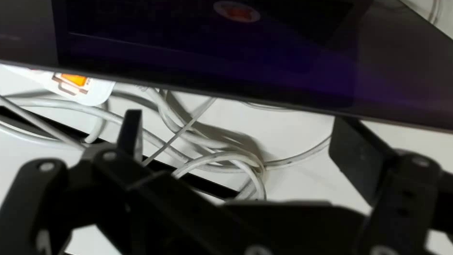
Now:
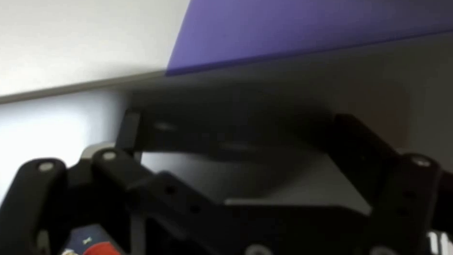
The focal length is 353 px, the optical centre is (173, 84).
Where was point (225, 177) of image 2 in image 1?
out of view
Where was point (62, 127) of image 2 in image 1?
out of view
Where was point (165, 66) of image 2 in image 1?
out of view
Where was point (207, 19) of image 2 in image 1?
out of view
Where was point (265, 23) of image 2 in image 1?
out of view
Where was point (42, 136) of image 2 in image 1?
out of view
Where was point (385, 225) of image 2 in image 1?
on the gripper
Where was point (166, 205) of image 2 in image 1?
on the gripper
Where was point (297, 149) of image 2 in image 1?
out of view
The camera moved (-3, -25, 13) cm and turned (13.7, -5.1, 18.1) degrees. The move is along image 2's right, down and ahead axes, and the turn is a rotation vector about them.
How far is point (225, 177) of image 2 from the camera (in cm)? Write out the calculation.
Match in image 1: out of view, so can't triangulate
Estimated depth ≈ 16.9 cm
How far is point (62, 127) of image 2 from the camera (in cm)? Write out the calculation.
Match in image 1: out of view, so can't triangulate
Estimated depth ≈ 16.6 cm
